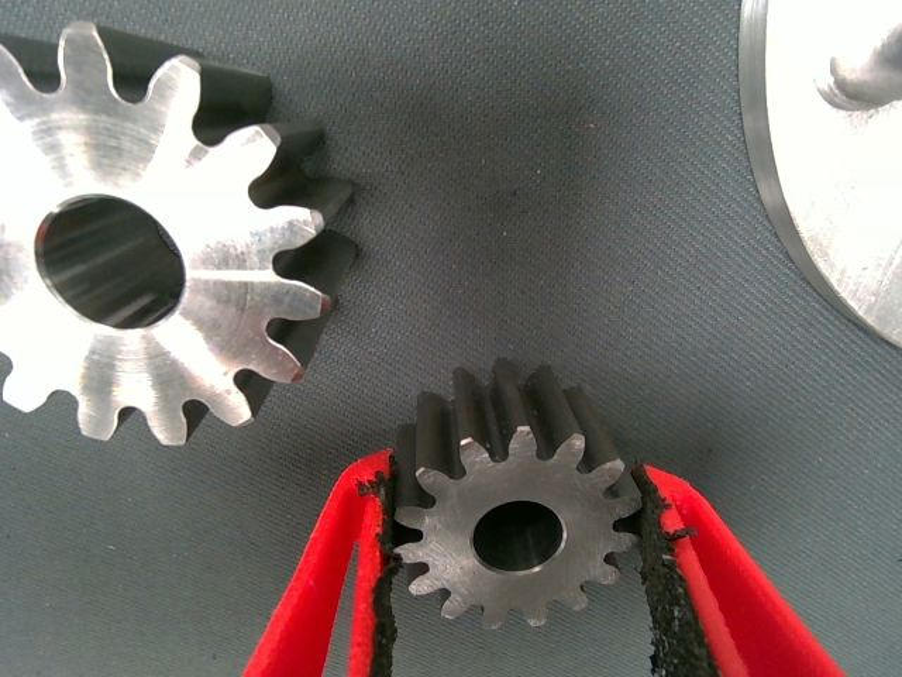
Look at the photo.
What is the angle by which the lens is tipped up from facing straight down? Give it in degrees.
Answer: 23°
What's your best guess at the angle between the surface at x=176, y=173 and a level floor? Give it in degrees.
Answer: 2°
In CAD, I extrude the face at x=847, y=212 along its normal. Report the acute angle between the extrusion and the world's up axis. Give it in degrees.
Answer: 2°
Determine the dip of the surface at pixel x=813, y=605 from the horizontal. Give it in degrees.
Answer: 0°
